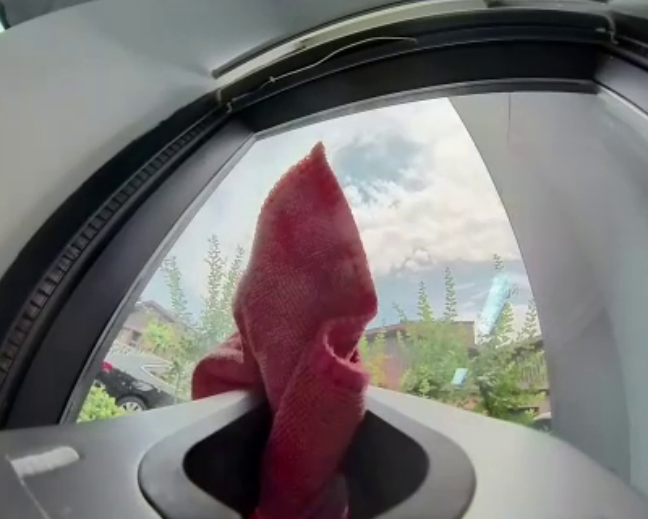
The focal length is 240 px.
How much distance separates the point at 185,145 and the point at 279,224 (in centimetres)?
34.7

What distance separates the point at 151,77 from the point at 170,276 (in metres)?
2.684

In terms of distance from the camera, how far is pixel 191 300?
2.748 meters

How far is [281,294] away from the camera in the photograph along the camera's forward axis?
0.286ft

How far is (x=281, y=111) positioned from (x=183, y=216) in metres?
0.266

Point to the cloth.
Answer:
(305,359)

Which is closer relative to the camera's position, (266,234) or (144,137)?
(266,234)

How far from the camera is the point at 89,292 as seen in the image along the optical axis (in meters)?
0.203

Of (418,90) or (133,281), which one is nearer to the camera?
(133,281)

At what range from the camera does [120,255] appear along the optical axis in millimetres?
238

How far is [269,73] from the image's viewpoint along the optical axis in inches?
14.47

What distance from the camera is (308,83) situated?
363mm

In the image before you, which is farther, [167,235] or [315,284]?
[167,235]

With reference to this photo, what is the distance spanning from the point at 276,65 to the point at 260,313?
454mm

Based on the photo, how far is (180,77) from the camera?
1.147 ft

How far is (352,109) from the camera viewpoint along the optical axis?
41.8cm

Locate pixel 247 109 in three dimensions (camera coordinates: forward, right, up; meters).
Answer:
(0.416, -0.144, 0.286)

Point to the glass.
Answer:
(464,247)

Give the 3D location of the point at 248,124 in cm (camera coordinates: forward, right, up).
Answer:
(44.9, -15.0, 27.4)
